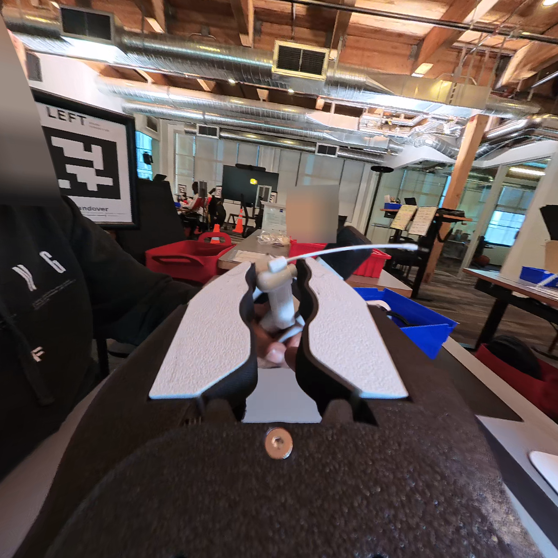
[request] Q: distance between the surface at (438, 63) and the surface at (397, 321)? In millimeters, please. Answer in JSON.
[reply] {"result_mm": 4785}
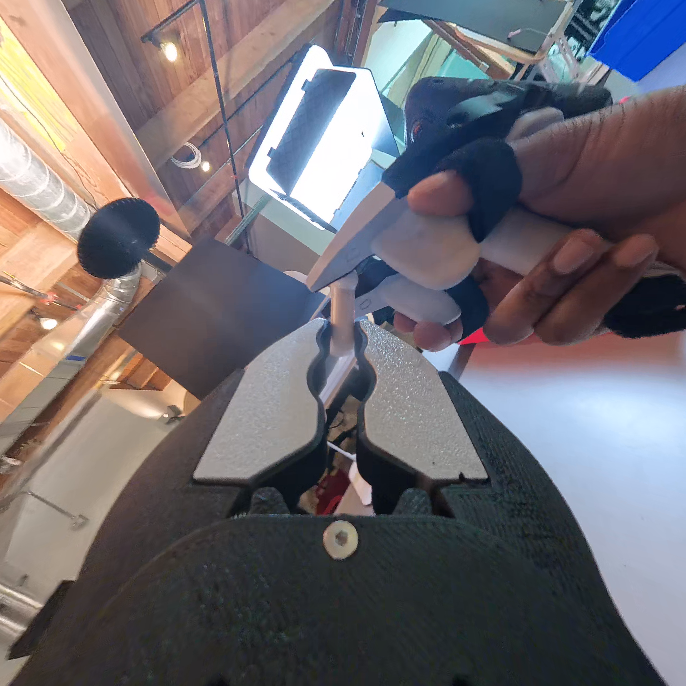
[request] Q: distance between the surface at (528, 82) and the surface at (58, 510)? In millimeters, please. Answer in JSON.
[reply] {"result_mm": 5605}
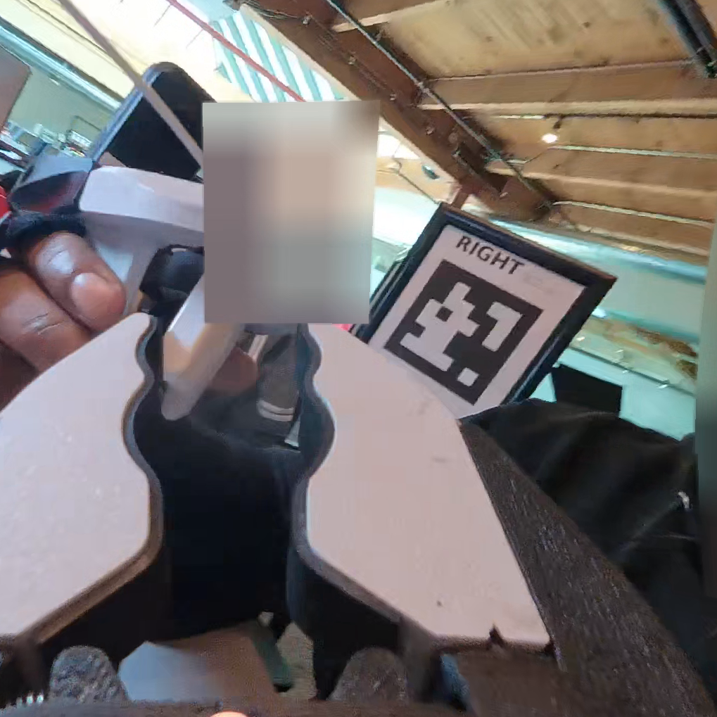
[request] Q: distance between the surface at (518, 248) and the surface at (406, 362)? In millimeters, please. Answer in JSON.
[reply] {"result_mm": 209}
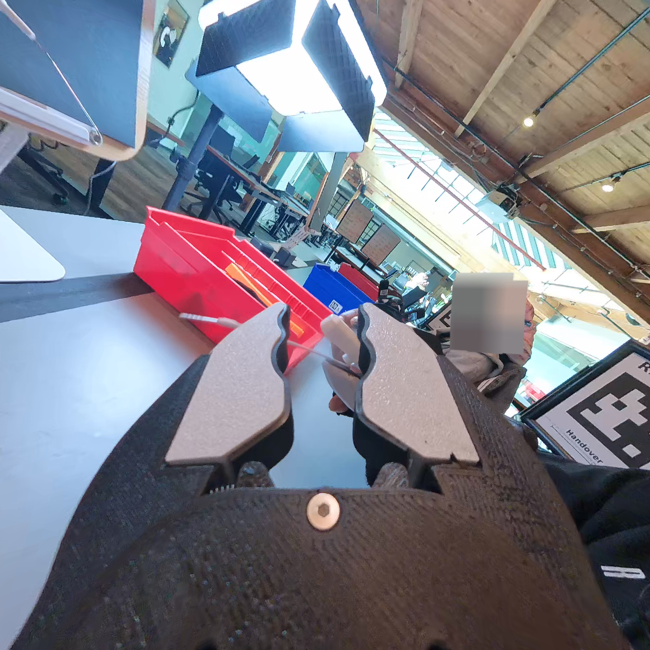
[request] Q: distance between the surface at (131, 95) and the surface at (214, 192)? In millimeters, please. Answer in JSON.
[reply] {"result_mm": 3209}
